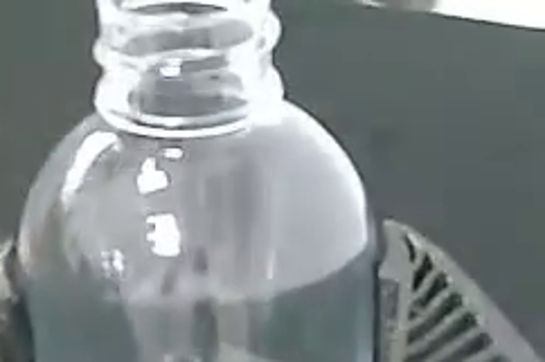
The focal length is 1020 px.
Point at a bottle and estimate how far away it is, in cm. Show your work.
Location: (197, 268)
Endpoints: (25, 301), (372, 301)
Size in the image = 372 - 25 = 347 px
Real size ≈ 4.1 cm
Distance = focal length × real size / size in the image = 1020 × 4.1 / 347 = 12.1 cm
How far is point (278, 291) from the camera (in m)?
0.11
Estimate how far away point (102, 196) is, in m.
0.11
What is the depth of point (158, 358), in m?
0.11
